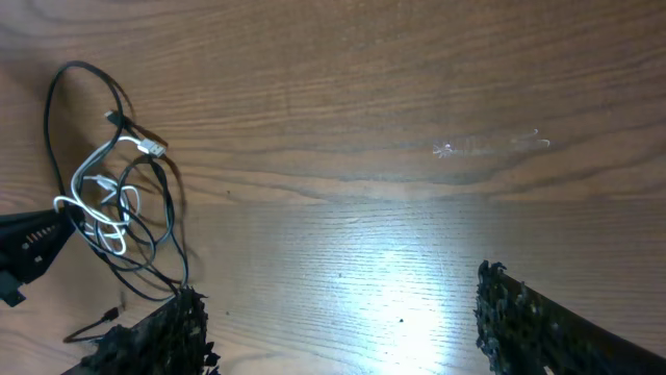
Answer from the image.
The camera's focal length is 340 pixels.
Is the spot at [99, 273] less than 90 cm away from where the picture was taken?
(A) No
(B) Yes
(B)

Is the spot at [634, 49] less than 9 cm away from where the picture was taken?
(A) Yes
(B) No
(B)

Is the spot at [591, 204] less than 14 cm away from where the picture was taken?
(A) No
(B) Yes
(A)

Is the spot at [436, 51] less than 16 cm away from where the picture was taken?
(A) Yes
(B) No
(B)

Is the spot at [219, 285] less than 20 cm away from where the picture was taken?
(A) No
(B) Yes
(A)

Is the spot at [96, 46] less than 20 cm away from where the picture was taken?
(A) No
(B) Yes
(A)

